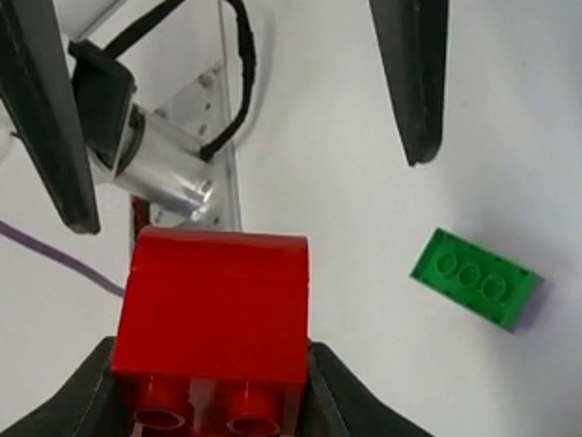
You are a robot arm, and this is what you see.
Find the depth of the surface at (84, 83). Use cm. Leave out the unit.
49.8
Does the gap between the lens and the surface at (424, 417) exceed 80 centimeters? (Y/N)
N
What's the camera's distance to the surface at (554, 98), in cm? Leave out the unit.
42.7
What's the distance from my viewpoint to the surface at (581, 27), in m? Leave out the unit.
0.433
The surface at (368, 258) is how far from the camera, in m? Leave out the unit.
0.475
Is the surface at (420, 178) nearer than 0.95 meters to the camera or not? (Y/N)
Y
